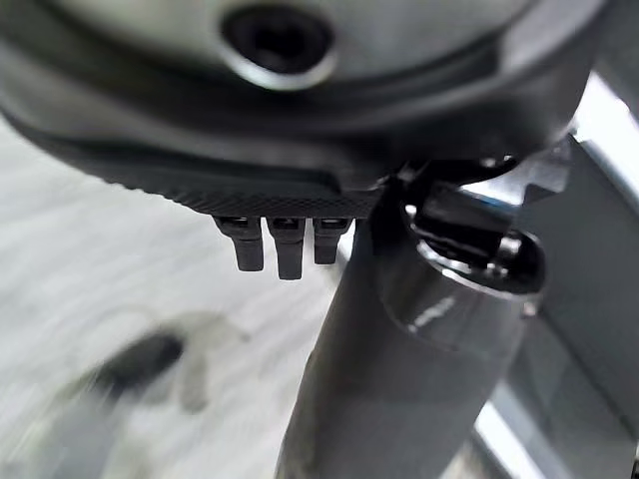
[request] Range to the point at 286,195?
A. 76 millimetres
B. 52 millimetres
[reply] A
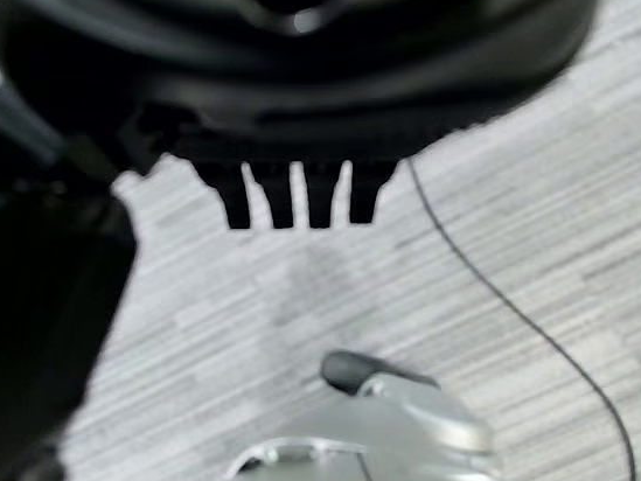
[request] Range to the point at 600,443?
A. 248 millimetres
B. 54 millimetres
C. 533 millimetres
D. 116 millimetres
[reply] C
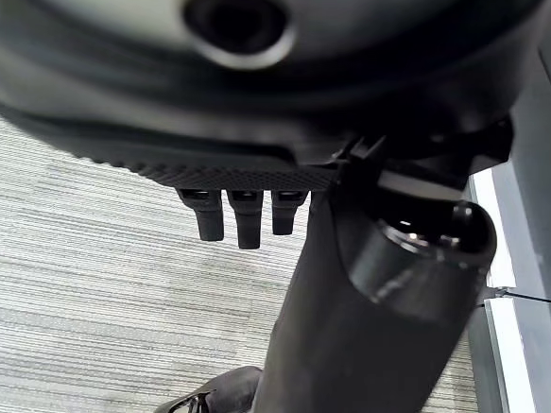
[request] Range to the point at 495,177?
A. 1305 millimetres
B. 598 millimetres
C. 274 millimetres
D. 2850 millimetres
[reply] B
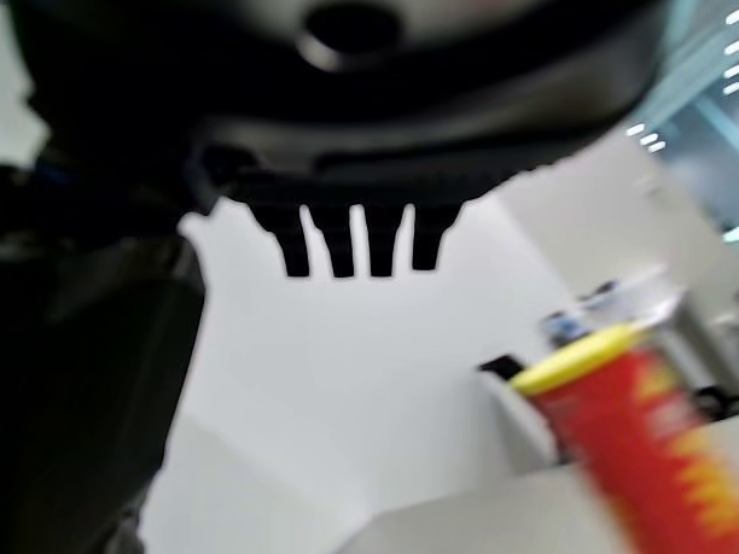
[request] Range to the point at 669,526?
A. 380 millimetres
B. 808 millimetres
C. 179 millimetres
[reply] C
